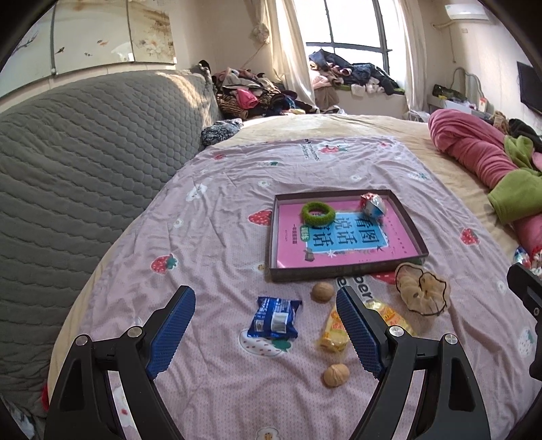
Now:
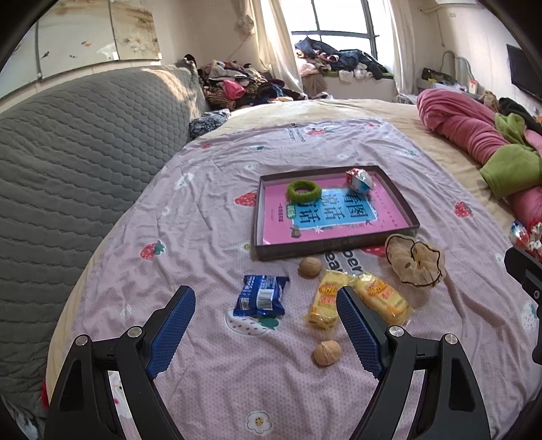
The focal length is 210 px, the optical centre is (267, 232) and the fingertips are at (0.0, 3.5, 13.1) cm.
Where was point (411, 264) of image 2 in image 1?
[418, 294]
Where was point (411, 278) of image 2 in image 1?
[418, 307]
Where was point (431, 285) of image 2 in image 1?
[436, 314]
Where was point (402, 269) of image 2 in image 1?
[410, 298]
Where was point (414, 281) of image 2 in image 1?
[421, 310]
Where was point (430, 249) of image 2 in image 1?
[437, 279]
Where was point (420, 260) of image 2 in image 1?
[427, 289]
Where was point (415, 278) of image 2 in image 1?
[422, 307]
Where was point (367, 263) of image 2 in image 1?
[376, 290]
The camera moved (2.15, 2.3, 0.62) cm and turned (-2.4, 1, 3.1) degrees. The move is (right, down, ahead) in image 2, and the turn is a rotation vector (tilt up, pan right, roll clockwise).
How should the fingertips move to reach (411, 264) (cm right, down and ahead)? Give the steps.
In image 1: (418, 294)
Lens distortion: too large to triangulate
Estimated depth ≈ 23.0 cm
Right of the camera ≈ 19.1 cm
Down from the camera ≈ 4.3 cm
From the fingertips = (right, down, depth) - fingertips = (19.1, 4.3, 23.0) - (0.0, 3.5, 13.1) = (19.1, 0.8, 9.9) cm
Between the fingers? no
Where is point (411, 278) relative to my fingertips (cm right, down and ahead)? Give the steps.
In image 1: (418, 307)
Lens distortion: too large to triangulate
Estimated depth ≈ 22.5 cm
Right of the camera ≈ 19.0 cm
Down from the camera ≈ 6.2 cm
From the fingertips = (right, down, depth) - fingertips = (19.0, 6.2, 22.5) - (0.0, 3.5, 13.1) = (19.0, 2.7, 9.4) cm
Between the fingers? no
